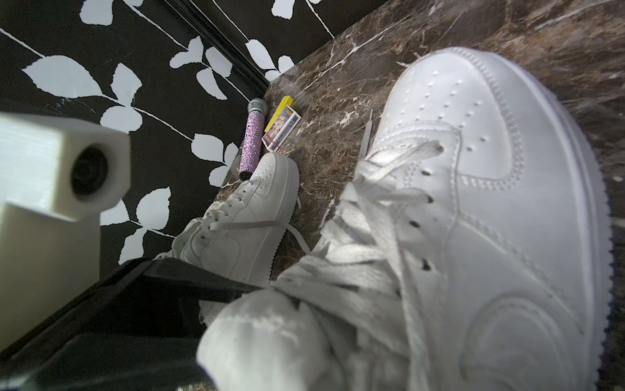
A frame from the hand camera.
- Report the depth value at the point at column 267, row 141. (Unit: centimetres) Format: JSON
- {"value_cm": 45.4}
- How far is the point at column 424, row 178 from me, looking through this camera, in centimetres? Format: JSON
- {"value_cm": 9.1}
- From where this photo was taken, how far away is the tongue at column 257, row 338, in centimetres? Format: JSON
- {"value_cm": 6.0}
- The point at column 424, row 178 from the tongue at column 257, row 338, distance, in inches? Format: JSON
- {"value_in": 3.2}
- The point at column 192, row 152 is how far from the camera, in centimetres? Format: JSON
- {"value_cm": 60.2}
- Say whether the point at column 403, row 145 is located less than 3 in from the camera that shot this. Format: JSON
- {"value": false}
